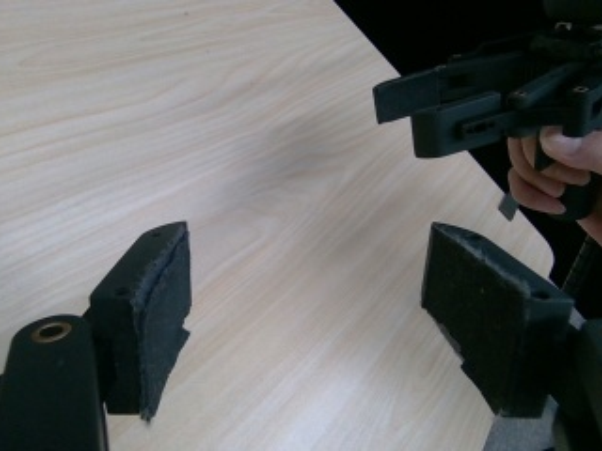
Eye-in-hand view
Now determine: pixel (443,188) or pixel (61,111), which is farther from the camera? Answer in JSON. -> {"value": "pixel (443,188)"}
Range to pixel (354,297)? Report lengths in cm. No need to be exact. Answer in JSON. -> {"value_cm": 32}
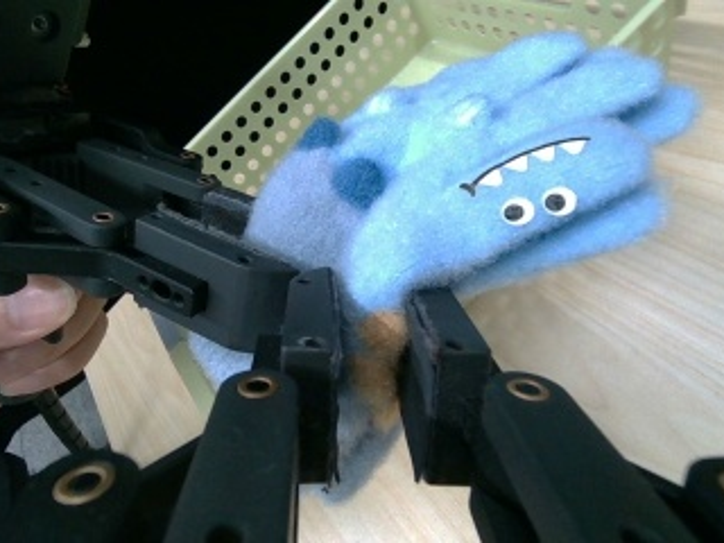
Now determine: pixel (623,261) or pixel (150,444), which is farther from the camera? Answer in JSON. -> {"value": "pixel (150,444)"}
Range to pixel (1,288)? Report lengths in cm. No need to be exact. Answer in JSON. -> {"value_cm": 11}
